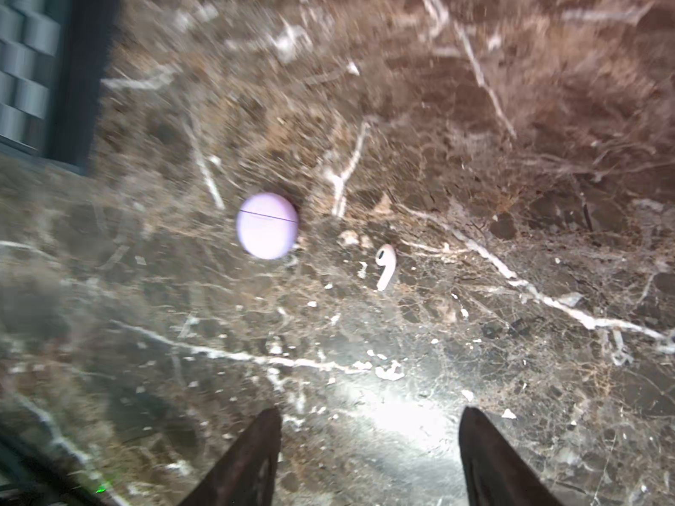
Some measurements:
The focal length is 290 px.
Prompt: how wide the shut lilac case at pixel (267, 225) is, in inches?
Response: About 2.0 inches

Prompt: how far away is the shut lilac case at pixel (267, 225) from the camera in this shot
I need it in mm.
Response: About 221 millimetres

